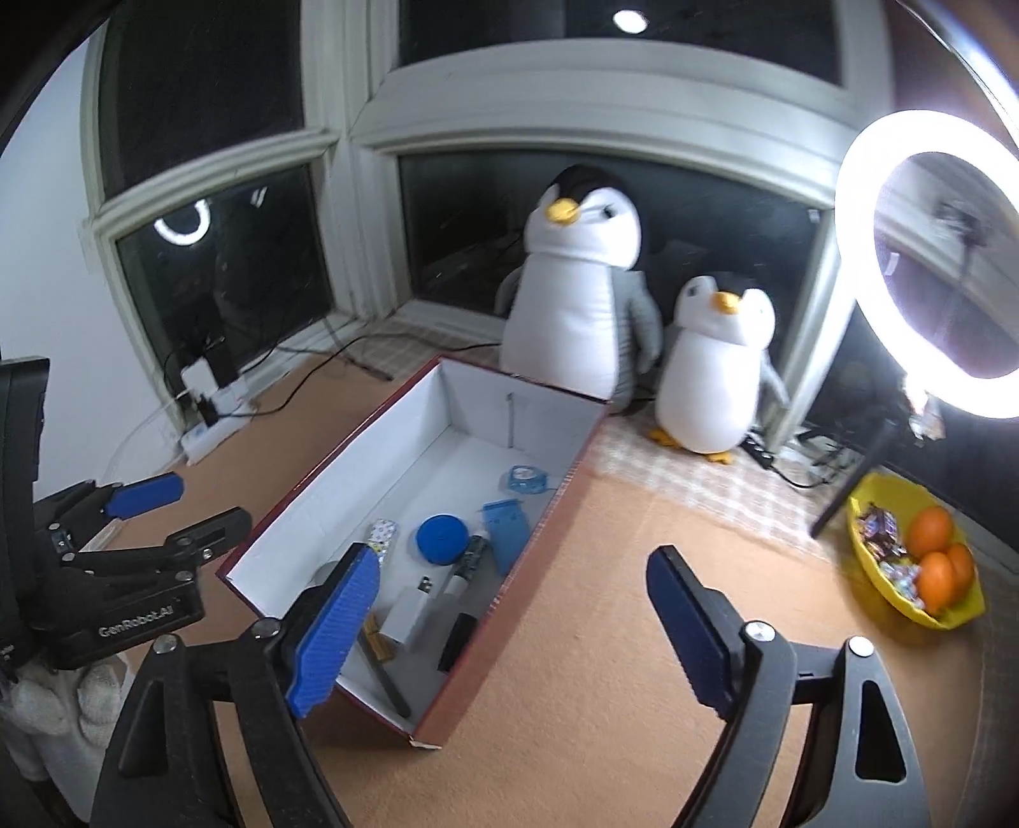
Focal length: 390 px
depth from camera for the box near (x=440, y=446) I'd estimate 45.2cm.
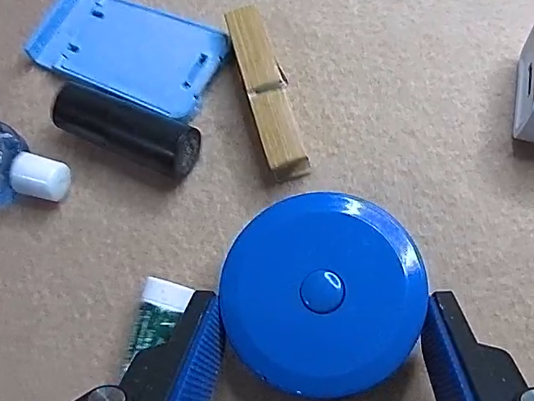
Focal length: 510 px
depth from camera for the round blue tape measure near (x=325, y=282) I'd estimate 12.1cm.
